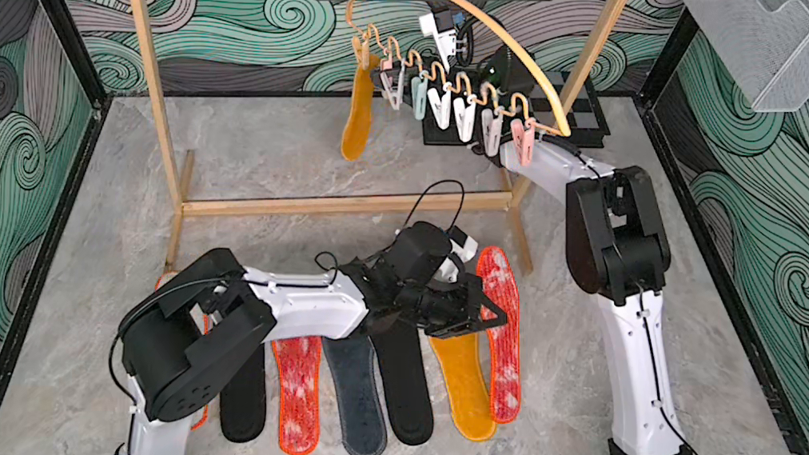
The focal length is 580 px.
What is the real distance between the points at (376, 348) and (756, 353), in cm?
61.8
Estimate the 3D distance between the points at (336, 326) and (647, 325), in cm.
33.9
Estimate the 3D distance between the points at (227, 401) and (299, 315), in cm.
36.2
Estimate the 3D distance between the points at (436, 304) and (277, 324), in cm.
31.1
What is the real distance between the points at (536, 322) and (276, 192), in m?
0.50
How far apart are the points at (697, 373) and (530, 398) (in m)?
0.26
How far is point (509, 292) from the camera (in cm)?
84.3
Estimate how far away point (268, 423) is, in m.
0.82
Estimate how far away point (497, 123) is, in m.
0.70
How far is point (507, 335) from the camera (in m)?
0.81
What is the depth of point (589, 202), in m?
0.62
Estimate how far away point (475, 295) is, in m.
0.75
